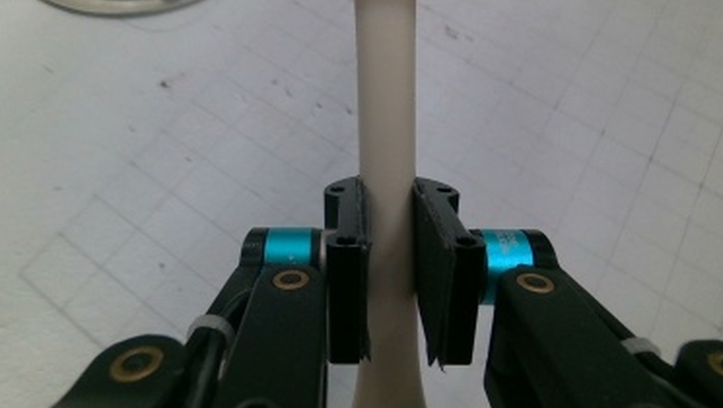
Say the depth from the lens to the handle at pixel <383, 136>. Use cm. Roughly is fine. 9 cm.
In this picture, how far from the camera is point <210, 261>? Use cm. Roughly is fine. 17 cm.
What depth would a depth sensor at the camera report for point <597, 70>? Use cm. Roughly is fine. 22 cm.
